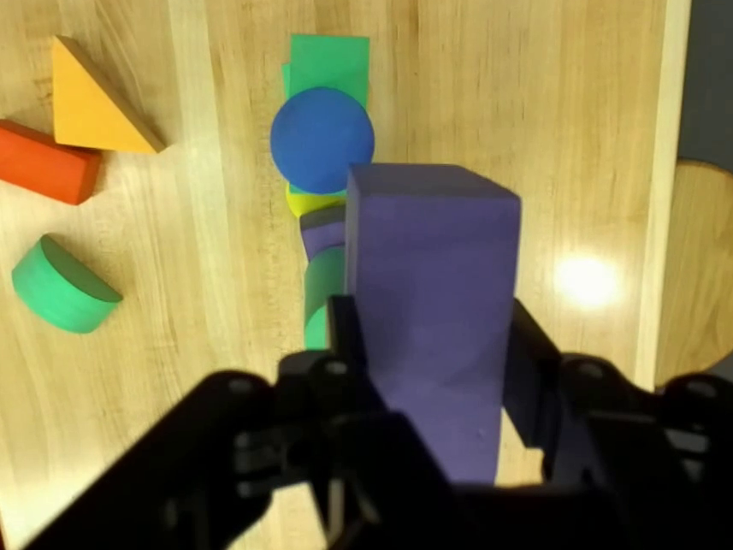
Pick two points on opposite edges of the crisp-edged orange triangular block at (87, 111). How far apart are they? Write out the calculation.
Physical size ≈ 5.6 cm
Edge pixels: (55, 140), (114, 88)
Size in the image = √((114 - 55)² + (140 - 88)²) = 79 px
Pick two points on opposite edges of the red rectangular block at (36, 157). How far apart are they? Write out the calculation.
Physical size ≈ 4.3 cm
Edge pixels: (26, 189), (45, 133)
Size in the image = √((45 - 26)² + (189 - 133)²) = 59 px
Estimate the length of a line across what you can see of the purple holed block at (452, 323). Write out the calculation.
Physical size ≈ 3.8 cm
Edge pixels: (358, 316), (510, 328)
Size in the image = √((510 - 358)² + (328 - 316)²) = 152 px
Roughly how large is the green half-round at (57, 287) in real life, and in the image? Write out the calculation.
Physical size ≈ 7.7 cm
Edge pixels: (21, 257), (100, 323)
Size in the image = √((100 - 21)² + (323 - 257)²) = 103 px
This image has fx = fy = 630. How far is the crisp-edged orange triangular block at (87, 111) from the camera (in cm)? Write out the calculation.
Depth = focal length × physical size / size in the image = 630 × 5.6 / 79 = 44.7 cm
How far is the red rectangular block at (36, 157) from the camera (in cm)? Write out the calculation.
Depth = focal length × physical size / size in the image = 630 × 4.3 / 59 = 45.9 cm
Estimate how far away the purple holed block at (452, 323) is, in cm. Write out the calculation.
Depth = focal length × physical size / size in the image = 630 × 3.8 / 152 = 15.8 cm
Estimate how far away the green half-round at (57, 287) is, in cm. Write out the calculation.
Depth = focal length × physical size / size in the image = 630 × 7.7 / 103 = 47.1 cm
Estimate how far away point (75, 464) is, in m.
0.556
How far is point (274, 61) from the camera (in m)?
0.474
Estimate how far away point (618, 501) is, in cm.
8.5
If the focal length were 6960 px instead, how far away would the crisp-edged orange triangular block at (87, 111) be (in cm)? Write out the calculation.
Depth = focal length × physical size / size in the image = 6960 × 5.6 / 79 = 493.4 cm
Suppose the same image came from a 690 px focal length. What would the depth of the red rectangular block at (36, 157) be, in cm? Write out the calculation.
Depth = focal length × physical size / size in the image = 690 × 4.3 / 59 = 50.3 cm
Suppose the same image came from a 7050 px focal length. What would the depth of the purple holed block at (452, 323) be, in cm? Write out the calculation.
Depth = focal length × physical size / size in the image = 7050 × 3.8 / 152 = 176.2 cm
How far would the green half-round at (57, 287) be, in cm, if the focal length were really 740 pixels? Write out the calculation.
Depth = focal length × physical size / size in the image = 740 × 7.7 / 103 = 55.3 cm
